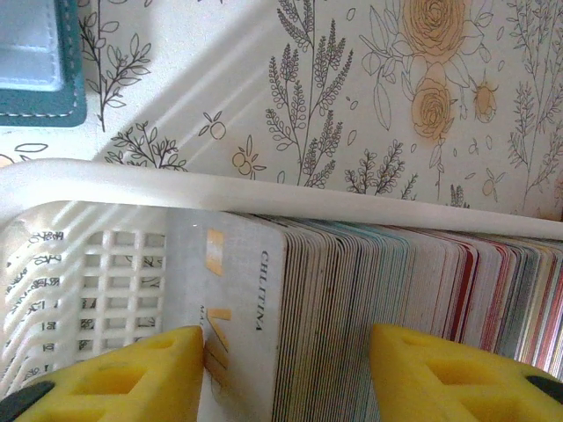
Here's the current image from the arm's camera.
The spot at (102, 253) — depth? No need to be exact.
Answer:
4 inches
does the spot at (131, 301) sit further than 8 inches away from the lens
Answer:
No
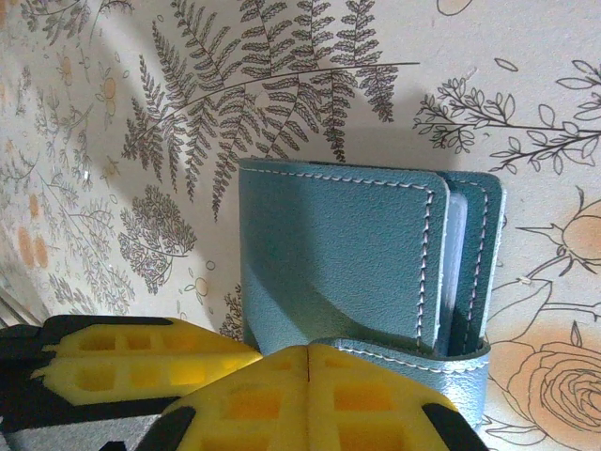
The spot at (48, 336) — depth? No need to be exact.
Answer:
4 inches
does the spot at (356, 350) sit further than 2 inches away from the lens
Answer:
Yes
